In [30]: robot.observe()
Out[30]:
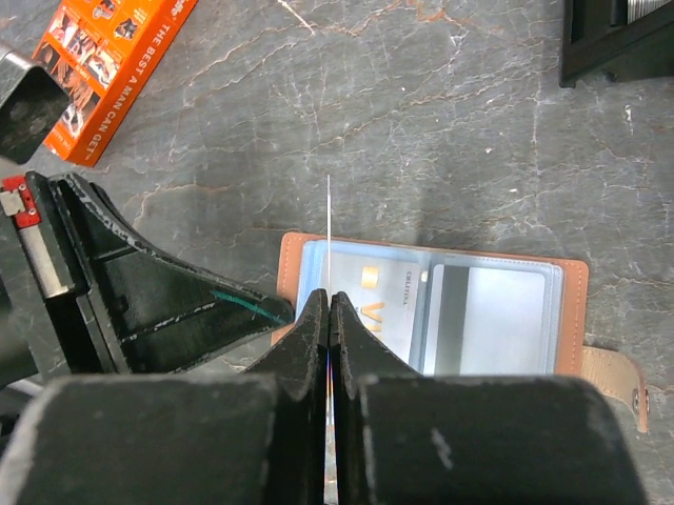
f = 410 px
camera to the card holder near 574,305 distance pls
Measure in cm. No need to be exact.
20 cm.
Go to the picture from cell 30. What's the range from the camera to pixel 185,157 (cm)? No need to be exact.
30 cm.
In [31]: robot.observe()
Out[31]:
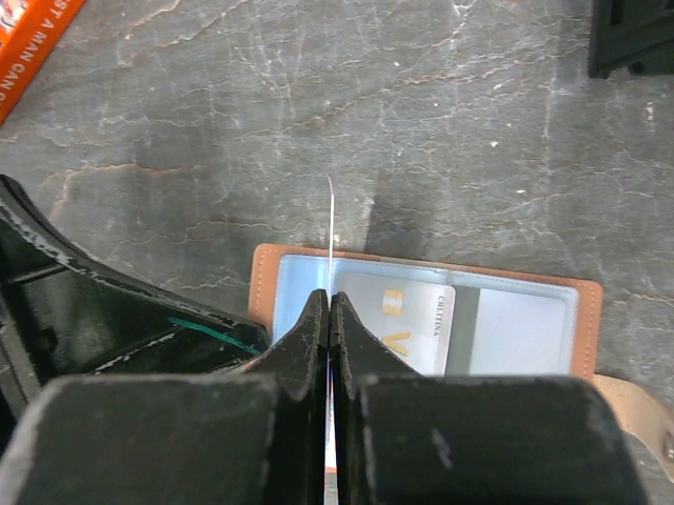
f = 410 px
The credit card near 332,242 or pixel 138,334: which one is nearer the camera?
Pixel 138,334.
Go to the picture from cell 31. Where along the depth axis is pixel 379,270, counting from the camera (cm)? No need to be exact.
20 cm.
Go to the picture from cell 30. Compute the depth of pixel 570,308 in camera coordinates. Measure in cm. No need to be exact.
20 cm.
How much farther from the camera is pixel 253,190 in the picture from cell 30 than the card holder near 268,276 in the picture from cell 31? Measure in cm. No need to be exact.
6 cm.
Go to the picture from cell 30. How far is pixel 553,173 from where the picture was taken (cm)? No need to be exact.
21 cm.
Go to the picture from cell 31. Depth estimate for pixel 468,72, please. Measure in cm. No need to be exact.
20 cm.
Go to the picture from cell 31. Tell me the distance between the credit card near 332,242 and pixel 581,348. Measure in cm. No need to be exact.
13 cm.
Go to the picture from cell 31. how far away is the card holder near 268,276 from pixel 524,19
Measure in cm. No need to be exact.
18 cm.
